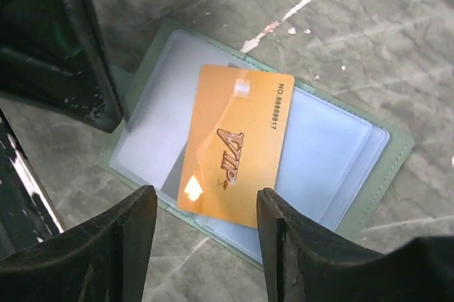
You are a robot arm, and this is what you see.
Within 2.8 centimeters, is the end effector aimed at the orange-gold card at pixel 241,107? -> yes
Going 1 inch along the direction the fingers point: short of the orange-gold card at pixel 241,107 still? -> yes
